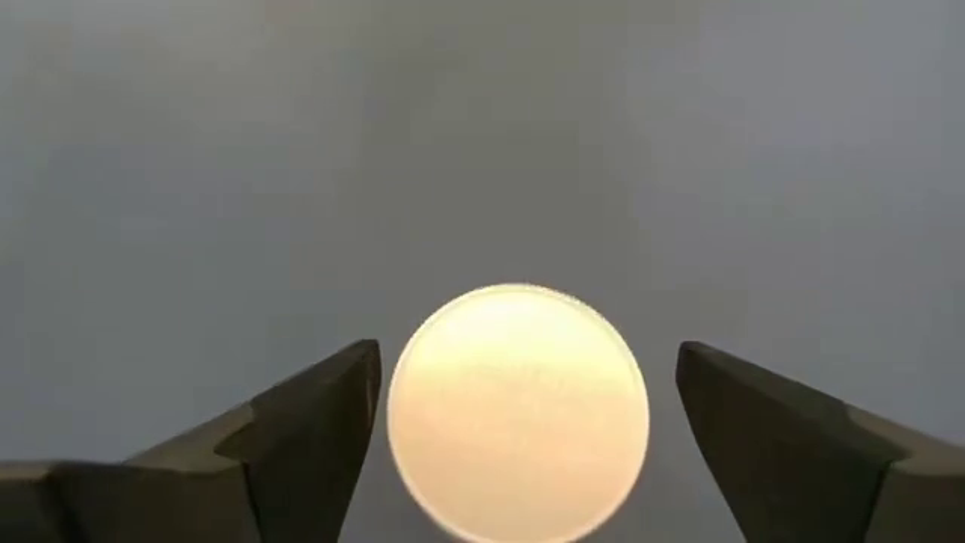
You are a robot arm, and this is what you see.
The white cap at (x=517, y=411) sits 2.5 cm from the gripper's fingertips.
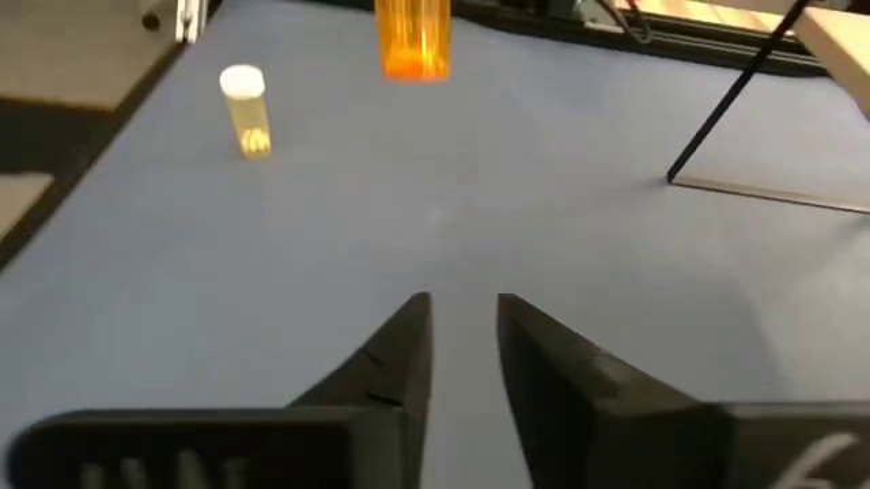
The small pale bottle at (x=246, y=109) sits 26.3 cm from the gripper's fingertips.
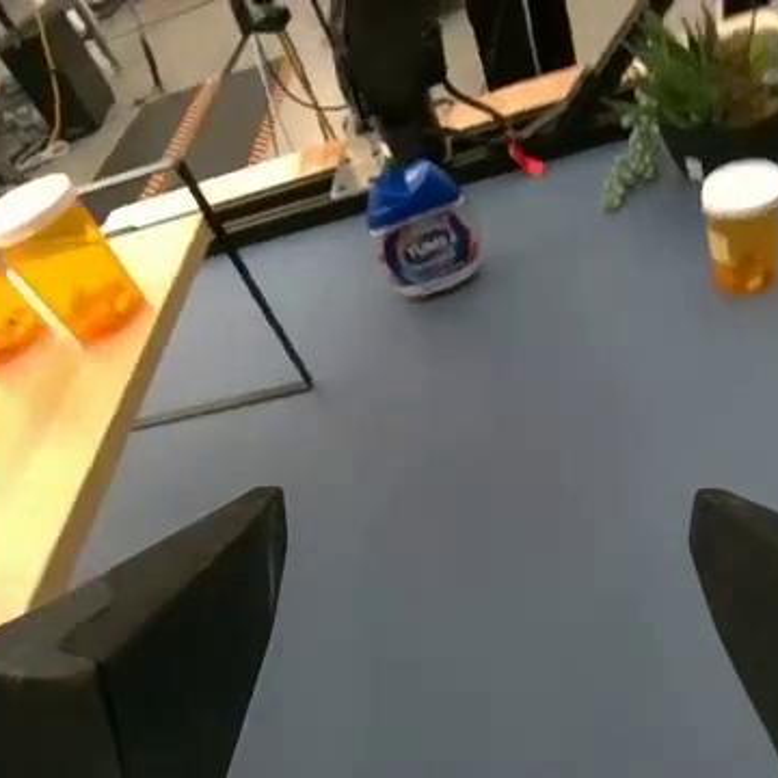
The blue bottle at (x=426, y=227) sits 40.1 cm from the gripper's fingertips.
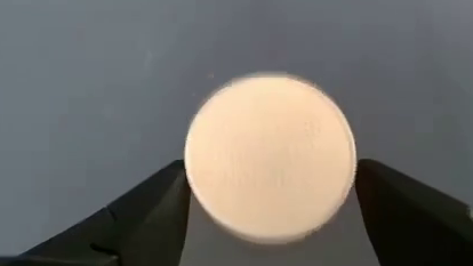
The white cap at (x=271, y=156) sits 1.6 cm from the gripper's fingertips.
